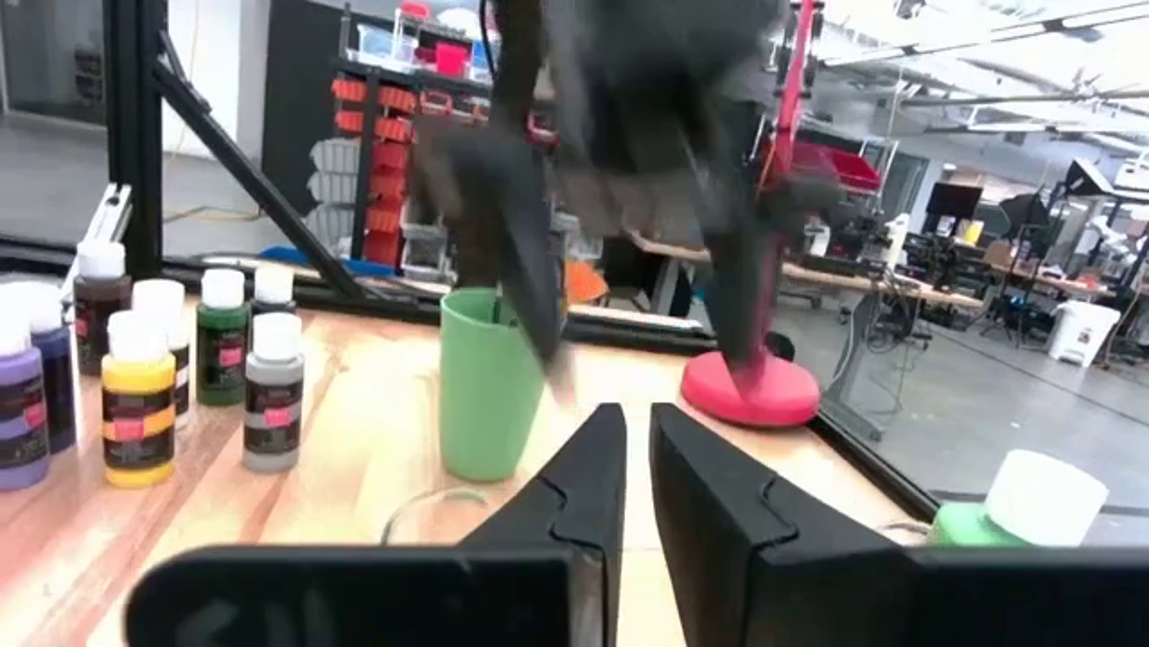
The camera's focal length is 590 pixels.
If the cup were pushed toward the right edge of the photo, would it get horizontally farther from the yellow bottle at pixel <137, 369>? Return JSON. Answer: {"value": "yes"}
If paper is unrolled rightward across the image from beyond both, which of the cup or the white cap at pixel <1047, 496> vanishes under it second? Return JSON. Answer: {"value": "the white cap"}
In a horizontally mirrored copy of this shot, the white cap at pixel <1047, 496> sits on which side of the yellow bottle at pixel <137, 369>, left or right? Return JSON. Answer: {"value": "left"}
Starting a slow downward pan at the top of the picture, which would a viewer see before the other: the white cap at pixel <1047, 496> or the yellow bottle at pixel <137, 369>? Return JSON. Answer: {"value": "the yellow bottle"}
